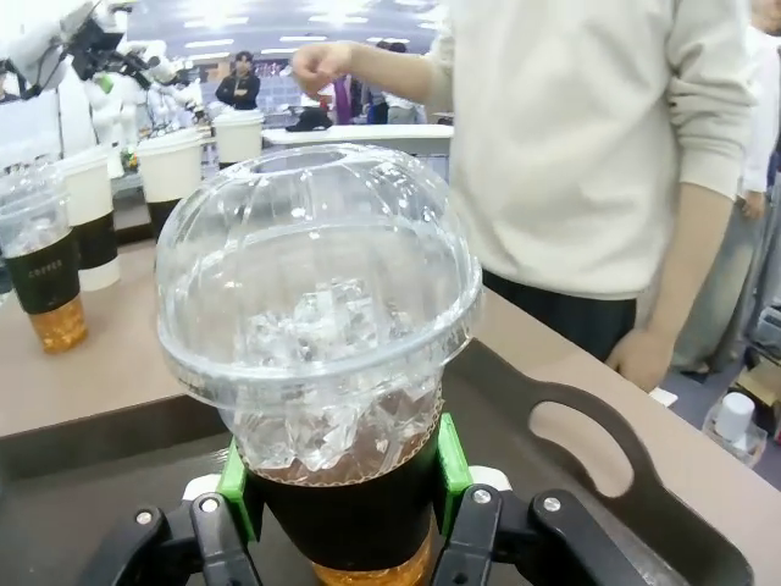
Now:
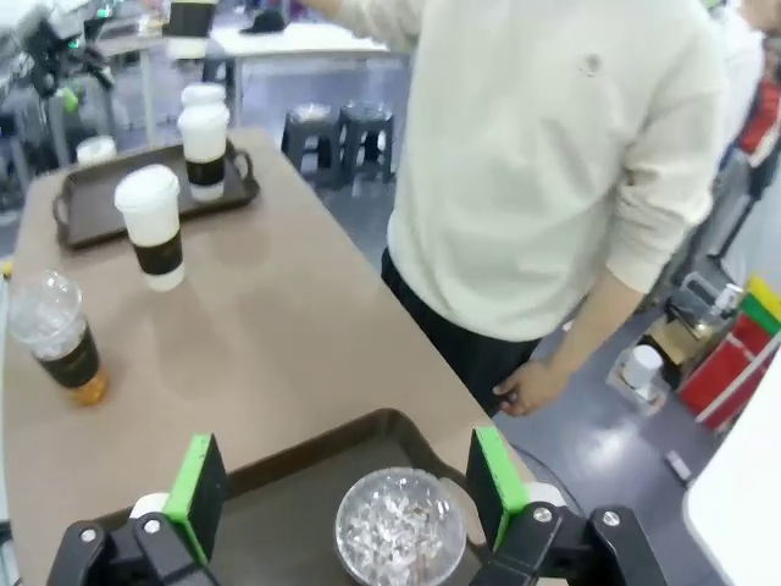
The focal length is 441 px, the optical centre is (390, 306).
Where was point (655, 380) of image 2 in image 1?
[751, 429]
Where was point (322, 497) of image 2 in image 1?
hidden
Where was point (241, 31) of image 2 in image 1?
[287, 129]
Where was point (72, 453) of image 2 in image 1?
[20, 394]
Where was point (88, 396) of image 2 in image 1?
[57, 338]
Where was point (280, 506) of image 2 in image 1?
hidden
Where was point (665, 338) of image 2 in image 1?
[753, 381]
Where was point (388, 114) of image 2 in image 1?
hidden
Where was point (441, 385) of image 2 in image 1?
[518, 329]
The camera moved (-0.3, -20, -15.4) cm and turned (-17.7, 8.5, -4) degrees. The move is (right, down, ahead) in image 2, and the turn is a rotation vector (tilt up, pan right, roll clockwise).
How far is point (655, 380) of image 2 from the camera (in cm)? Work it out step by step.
Same point in image 1: (751, 429)
Lens distortion: too large to triangulate
Depth by eye ≈ 175.3 cm
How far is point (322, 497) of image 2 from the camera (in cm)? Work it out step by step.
Same point in image 1: hidden, so can't triangulate
Depth by eye ≈ 43.0 cm
